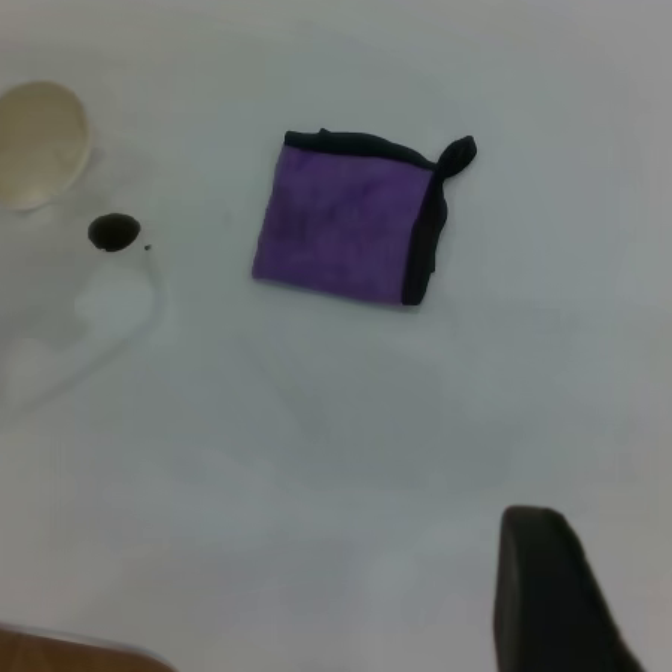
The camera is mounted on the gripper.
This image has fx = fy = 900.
1. What's the distance to the cup from the camera position? (in centimetres)
Approx. 61.2 cm.
2. Before the grasp: does the rag fit within a 9 cm grip aperture?
No.
3. Looking at the picture, what's the actual width of the stain? (in centimetres)
Approx. 3.4 cm.
